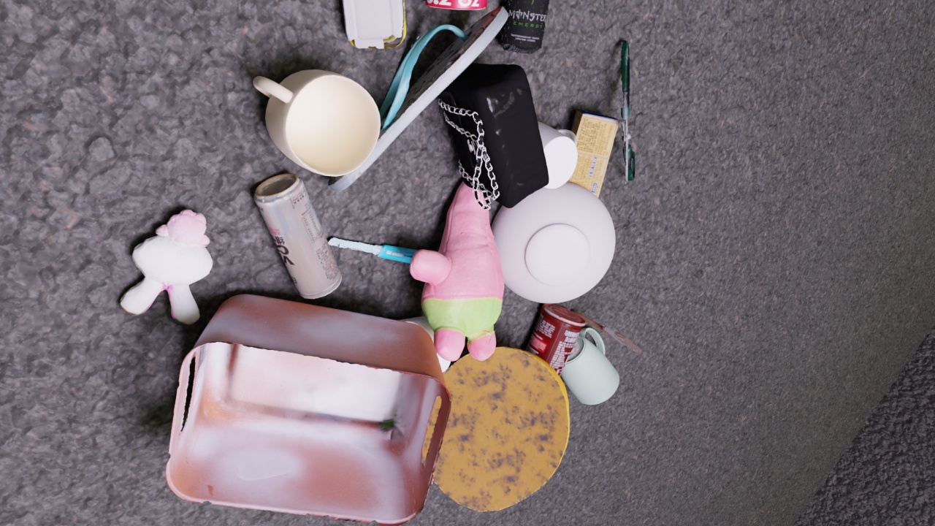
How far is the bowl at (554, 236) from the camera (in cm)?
91.4
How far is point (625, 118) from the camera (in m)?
0.958
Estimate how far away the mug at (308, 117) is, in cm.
66.4
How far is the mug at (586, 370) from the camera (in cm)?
112.7
